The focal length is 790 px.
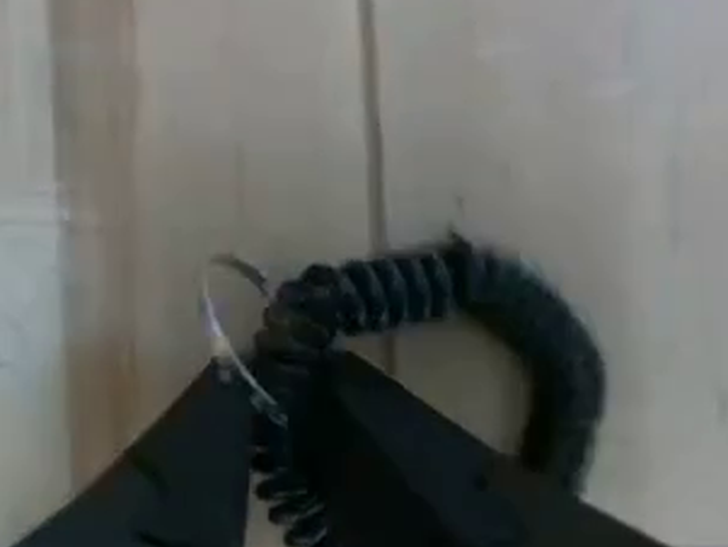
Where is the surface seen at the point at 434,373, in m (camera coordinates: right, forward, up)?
(0.010, 0.119, -0.015)

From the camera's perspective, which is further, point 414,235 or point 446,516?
point 414,235

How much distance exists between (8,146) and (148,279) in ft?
0.09

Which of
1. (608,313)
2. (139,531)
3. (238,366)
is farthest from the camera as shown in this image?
(608,313)

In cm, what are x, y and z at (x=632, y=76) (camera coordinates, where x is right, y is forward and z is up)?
(3.8, 12.3, 2.9)

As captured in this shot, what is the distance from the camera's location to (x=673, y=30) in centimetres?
12.4

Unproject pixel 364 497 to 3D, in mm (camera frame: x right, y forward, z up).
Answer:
(0, 90, -25)

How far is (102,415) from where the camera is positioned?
118 mm

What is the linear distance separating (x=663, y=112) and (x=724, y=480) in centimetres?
5.5

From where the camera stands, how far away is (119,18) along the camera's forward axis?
0.11 m

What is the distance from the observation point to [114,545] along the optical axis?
0.06m

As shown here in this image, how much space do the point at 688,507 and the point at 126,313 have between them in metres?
0.09

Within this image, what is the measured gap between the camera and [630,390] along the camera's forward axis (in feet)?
0.41

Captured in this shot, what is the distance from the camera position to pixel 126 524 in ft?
0.20

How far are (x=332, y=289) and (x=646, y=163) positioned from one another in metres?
0.05

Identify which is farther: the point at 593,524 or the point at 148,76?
the point at 148,76

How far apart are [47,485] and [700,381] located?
0.10 metres

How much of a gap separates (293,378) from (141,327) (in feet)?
0.09

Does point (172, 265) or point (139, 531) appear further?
point (172, 265)

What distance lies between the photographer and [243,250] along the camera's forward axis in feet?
0.37

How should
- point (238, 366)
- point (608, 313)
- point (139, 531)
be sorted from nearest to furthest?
1. point (139, 531)
2. point (238, 366)
3. point (608, 313)

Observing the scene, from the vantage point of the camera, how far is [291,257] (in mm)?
115

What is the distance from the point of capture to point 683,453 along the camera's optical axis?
0.13m
